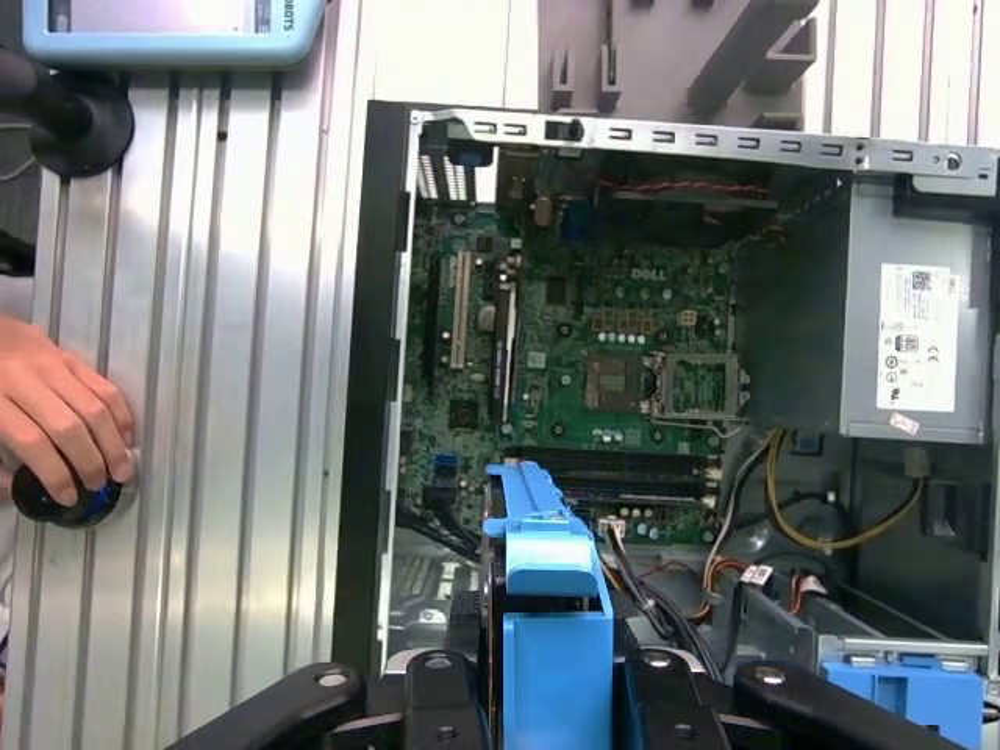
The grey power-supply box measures 157 millimetres across.
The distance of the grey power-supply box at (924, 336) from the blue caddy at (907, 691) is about 183 millimetres.
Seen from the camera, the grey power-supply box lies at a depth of 328 millimetres.
